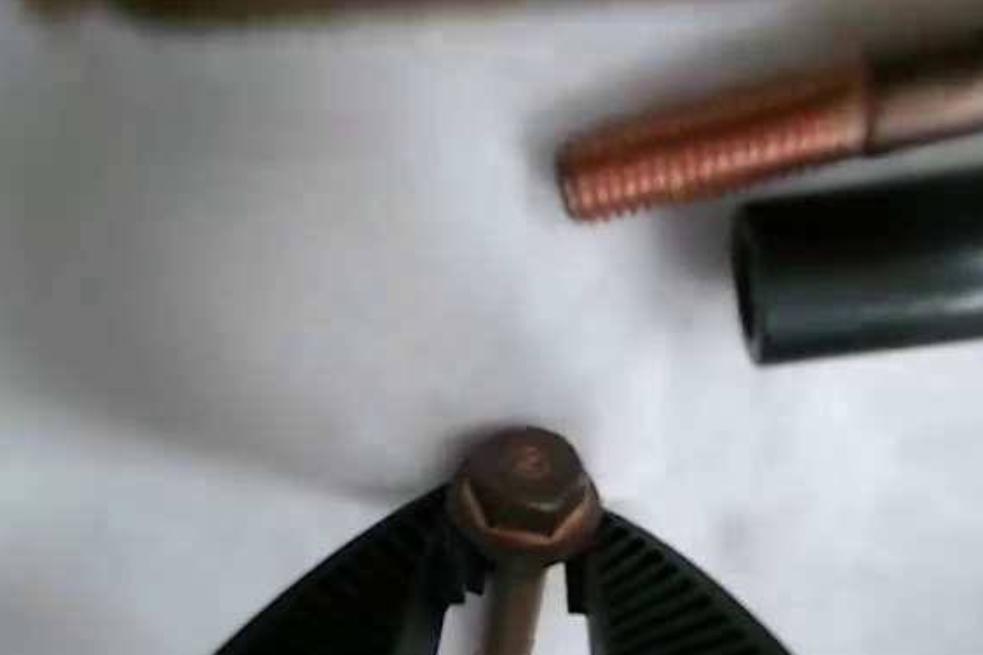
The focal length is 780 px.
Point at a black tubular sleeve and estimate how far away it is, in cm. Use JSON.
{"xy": [910, 258], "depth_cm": 8.1}
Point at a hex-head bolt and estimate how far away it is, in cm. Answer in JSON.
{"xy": [523, 490], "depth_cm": 10.8}
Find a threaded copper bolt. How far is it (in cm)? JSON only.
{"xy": [718, 145], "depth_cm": 8.2}
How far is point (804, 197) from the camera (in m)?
0.086
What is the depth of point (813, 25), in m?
0.084
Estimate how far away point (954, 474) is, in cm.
11.9
